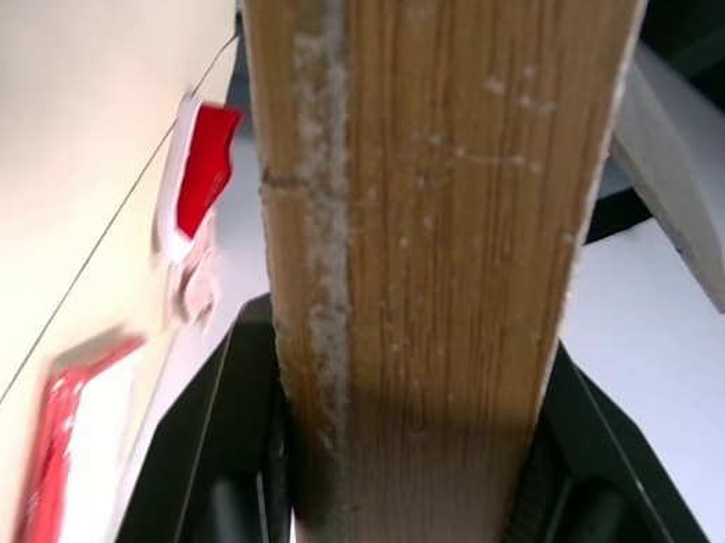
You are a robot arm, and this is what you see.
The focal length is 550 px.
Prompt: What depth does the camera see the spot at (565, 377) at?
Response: Roughly 7.1 cm.

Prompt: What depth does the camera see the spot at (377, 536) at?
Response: Roughly 7.2 cm.

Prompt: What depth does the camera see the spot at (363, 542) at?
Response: Roughly 7.3 cm.

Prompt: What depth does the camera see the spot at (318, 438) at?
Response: Roughly 6.2 cm.

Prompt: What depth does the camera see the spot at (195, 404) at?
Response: Roughly 6.2 cm.

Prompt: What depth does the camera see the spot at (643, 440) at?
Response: Roughly 6.6 cm.

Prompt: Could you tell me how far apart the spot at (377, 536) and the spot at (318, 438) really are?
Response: Roughly 2.0 cm.

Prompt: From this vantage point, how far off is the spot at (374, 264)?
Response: Roughly 5.4 cm.

